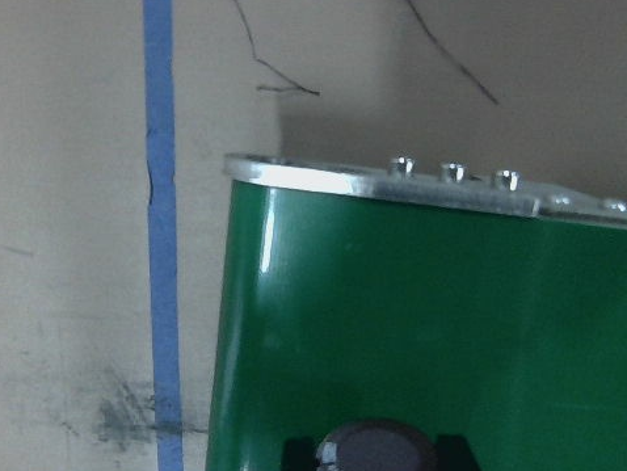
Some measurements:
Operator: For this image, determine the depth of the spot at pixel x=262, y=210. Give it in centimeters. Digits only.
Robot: 15.8
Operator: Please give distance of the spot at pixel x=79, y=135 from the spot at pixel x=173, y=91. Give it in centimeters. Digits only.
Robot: 3.8
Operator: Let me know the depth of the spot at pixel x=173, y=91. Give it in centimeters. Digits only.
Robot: 22.0
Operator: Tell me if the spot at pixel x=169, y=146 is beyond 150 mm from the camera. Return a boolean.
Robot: True
